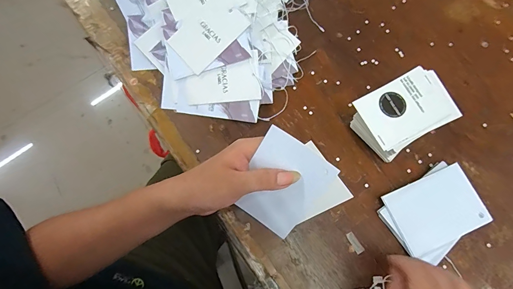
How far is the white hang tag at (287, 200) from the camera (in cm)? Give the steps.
Endpoints: (308, 147), (256, 219)
Physical span ≈ 8.3 cm
Span in pixels = sqrt((308 - 256)^2 + (219 - 147)^2) = 89 px
Focal length ≈ 300 px
Depth = focal length * physical span / span in pixels = 300 * 8.3 / 89 = 28.0 cm
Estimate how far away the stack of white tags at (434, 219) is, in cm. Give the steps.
Endpoints: (396, 238), (474, 188)
Physical span ≈ 10.4 cm
Span in pixels = sqrt((474 - 396)^2 + (238 - 188)^2) = 93 px
Depth = focal length * physical span / span in pixels = 300 * 10.4 / 93 = 33.5 cm
